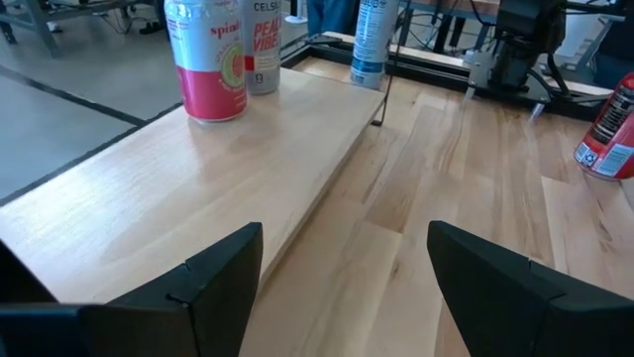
<question>Where does the red can at 604,152 sit laterally compared with the fingertips?</question>
<answer>0.322m to the right</answer>
<question>would 0.5m of forward travel leave the gripper short of the red can at 604,152
Return a boolean.</question>
<answer>false</answer>
